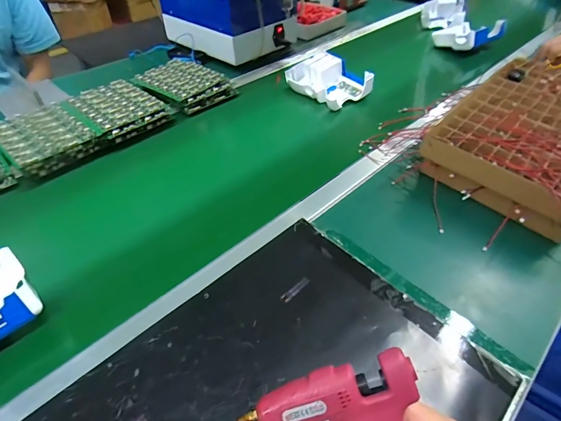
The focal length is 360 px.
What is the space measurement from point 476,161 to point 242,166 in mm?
738

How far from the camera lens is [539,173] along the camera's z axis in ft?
1.769

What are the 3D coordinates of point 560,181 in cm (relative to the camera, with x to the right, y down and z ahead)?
(41.6, -4.3, 53.3)

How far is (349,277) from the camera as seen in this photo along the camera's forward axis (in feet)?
1.672

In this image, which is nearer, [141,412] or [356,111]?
[141,412]

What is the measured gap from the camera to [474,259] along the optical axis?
544mm

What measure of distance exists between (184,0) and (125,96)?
376 mm

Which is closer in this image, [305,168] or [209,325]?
[209,325]

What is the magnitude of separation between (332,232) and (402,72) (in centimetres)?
115.7

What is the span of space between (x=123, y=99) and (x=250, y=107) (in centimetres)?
39.9

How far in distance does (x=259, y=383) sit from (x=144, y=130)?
22.25 inches

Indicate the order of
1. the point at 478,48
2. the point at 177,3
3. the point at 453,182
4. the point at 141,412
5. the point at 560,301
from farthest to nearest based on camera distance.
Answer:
the point at 478,48 → the point at 177,3 → the point at 453,182 → the point at 560,301 → the point at 141,412

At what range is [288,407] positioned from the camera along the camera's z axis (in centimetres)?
32.2

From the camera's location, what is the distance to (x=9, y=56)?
1004 mm

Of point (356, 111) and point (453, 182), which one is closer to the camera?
point (453, 182)

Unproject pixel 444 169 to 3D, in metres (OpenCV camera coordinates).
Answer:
(0.284, -0.071, 0.623)

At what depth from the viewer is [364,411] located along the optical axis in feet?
1.026

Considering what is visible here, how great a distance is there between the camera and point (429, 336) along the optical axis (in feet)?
1.463

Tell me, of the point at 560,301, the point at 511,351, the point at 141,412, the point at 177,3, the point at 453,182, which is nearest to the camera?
the point at 141,412

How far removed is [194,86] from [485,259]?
69.0 cm

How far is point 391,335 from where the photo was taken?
448mm

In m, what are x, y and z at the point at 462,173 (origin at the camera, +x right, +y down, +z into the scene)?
(0.301, -0.061, 0.592)

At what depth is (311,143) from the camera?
105.9 cm
